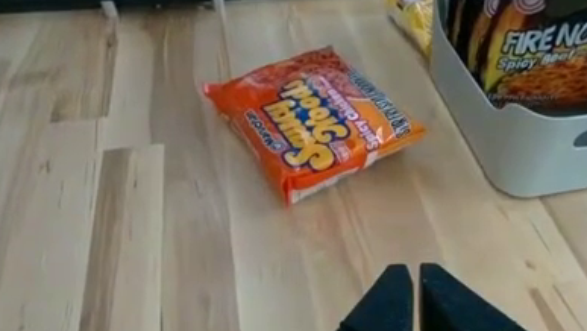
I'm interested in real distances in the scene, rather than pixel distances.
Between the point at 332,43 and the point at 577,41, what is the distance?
0.762 feet

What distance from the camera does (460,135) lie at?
394 mm

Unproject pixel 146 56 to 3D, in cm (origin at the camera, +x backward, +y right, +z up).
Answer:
(-48.8, -13.3, 9.9)

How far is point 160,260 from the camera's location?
32.3 cm

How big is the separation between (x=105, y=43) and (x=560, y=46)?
1.330 feet

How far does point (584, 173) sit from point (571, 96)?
0.268ft

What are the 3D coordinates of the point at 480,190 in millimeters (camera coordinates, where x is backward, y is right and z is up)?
(-351, 139, -18)

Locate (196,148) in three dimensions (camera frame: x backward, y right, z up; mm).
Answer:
(-396, -72, 13)

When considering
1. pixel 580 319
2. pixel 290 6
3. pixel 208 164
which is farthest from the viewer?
pixel 290 6

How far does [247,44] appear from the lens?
498mm

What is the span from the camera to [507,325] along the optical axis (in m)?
0.069

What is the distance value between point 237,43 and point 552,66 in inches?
11.47

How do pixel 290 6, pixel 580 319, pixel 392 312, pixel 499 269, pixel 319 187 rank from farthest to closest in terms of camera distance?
pixel 290 6, pixel 319 187, pixel 499 269, pixel 580 319, pixel 392 312

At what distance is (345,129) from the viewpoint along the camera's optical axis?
350 millimetres

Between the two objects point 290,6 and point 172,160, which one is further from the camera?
point 290,6

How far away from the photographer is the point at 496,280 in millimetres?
296

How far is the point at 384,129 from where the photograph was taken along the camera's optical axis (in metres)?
0.351

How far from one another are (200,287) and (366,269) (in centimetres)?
10.2

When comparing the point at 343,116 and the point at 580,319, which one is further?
the point at 343,116

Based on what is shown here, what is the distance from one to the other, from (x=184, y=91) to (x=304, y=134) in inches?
5.78

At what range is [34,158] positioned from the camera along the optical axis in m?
0.396

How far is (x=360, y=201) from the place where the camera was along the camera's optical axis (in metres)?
0.350

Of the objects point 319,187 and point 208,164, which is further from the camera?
point 208,164
